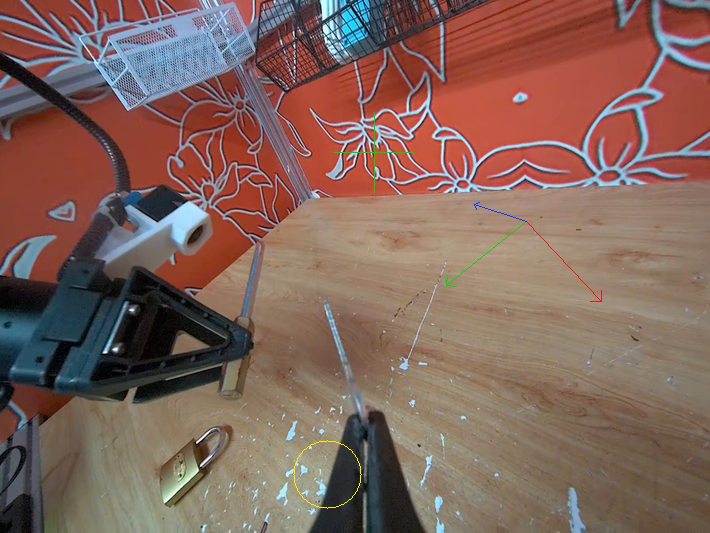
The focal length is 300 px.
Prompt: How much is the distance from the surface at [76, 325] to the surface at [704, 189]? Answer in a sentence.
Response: Measured in 3D, the distance from the surface at [76, 325] to the surface at [704, 189] is 61.4 cm.

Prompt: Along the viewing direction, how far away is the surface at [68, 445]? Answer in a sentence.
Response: The z-distance from the camera to the surface at [68, 445] is 47.3 cm.

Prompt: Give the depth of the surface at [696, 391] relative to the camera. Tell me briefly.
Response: The surface at [696, 391] sits 21.8 cm from the camera.

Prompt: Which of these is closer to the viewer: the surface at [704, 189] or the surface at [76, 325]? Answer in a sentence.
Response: Looking at the surface at [704, 189] and the surface at [76, 325], what sits nearer the lens is the surface at [76, 325].

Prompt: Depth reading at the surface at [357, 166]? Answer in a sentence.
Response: In camera coordinates, the surface at [357, 166] has a depth of 75.0 cm.

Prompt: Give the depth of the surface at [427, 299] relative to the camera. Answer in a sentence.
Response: In this image, the depth of the surface at [427, 299] is roughly 40.1 cm.

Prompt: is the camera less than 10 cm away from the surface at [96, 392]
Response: No.

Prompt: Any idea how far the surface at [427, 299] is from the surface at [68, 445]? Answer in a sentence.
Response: The real-world distance between the surface at [427, 299] and the surface at [68, 445] is approximately 57.3 cm.

